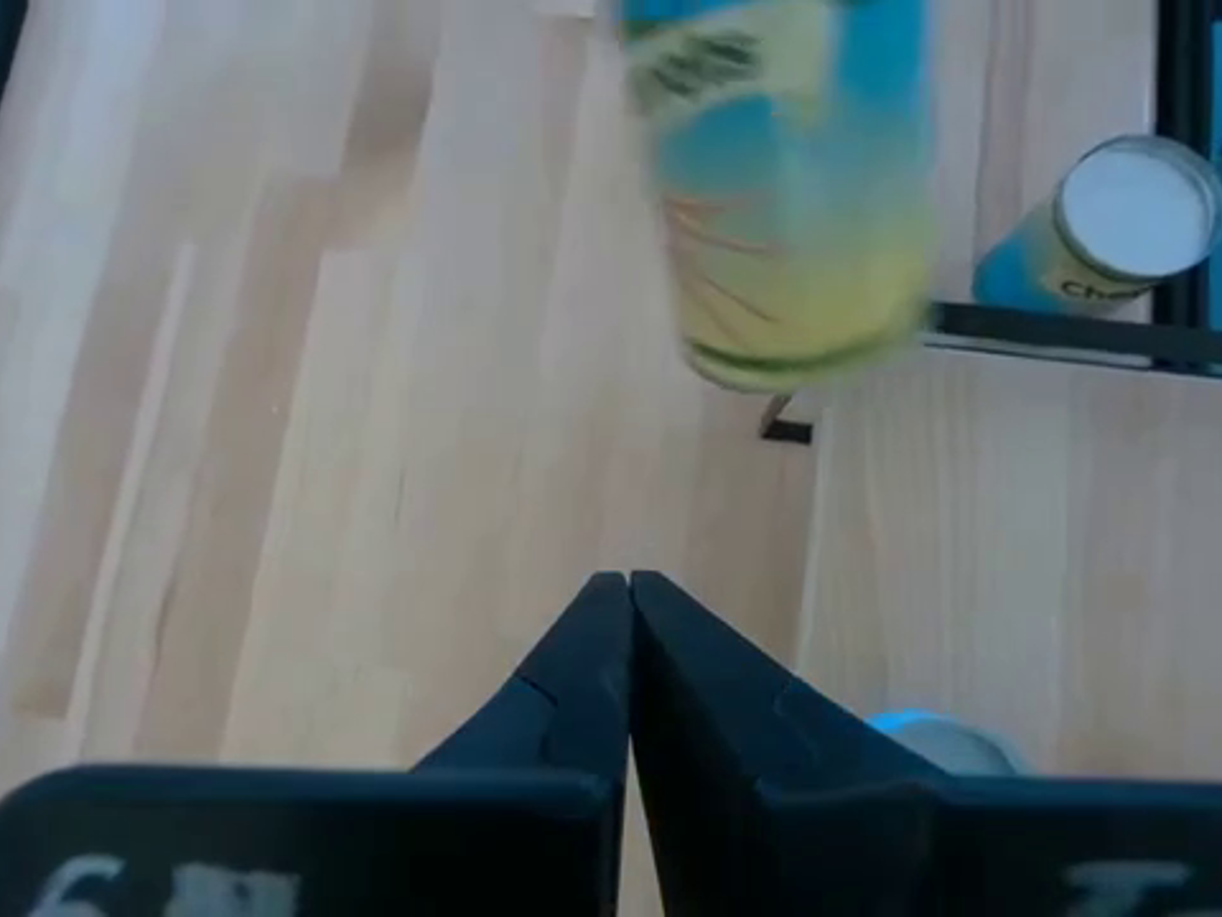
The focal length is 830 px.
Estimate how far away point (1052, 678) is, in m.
0.28
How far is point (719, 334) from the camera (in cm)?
21.1
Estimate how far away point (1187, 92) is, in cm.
47.4
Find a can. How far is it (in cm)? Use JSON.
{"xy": [1129, 225], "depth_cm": 36.2}
